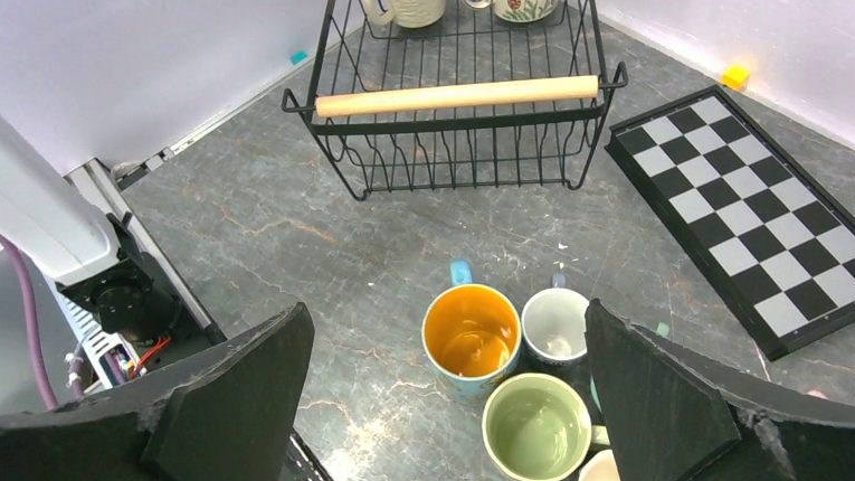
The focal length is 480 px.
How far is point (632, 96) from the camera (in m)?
0.666
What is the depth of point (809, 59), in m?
0.596
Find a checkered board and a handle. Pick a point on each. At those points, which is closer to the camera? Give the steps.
Checkered board: pixel (801, 274), depth: about 48.5 cm
Handle: pixel (551, 90), depth: about 41.2 cm
Comparison: 41.2 < 48.5
Closer: handle
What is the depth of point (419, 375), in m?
0.510
